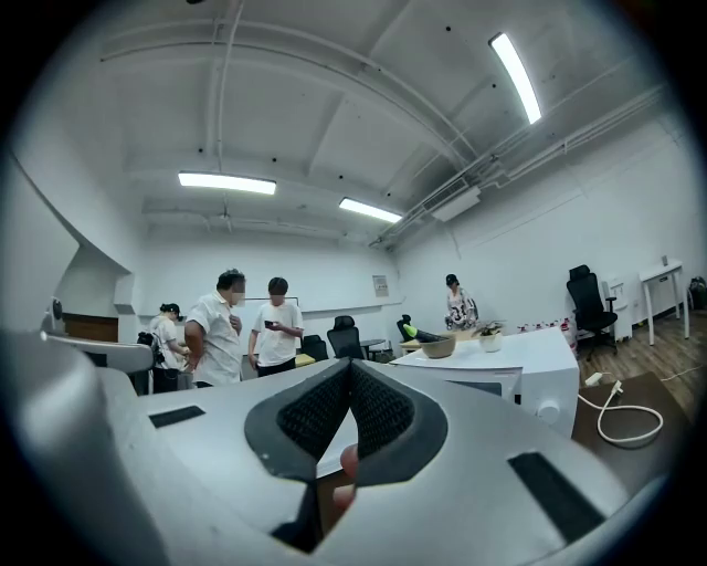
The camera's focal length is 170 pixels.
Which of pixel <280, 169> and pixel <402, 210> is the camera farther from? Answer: pixel <402, 210>
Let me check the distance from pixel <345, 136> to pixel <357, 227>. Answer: around 216 cm
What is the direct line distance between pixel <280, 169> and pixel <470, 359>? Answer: around 312 cm
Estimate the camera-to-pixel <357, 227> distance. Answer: around 400 cm
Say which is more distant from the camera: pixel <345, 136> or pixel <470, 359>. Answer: pixel <345, 136>
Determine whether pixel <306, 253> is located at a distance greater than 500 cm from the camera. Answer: no
